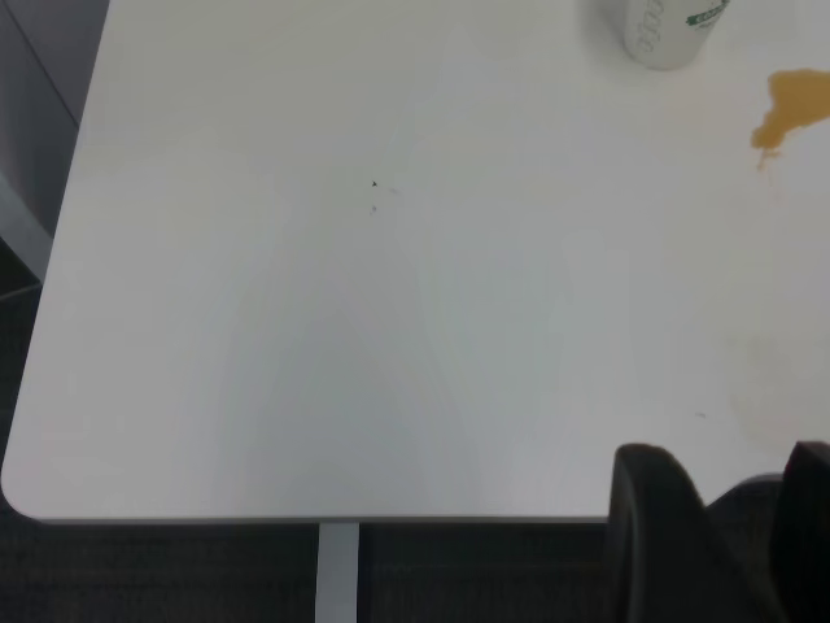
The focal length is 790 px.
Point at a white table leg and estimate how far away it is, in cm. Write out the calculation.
Position in the image: (335, 604)
Endpoints: (317, 572), (357, 573)
Size in the image = sqrt((357 - 317)**2 + (573 - 572)**2) = 40 px
Physical size ~ 6.9 cm
Distance = focal length * physical size / size in the image = 790 * 6.9 / 40 = 136.3 cm
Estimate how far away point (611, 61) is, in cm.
61.8
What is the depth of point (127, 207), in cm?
56.4
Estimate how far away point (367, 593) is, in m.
1.356
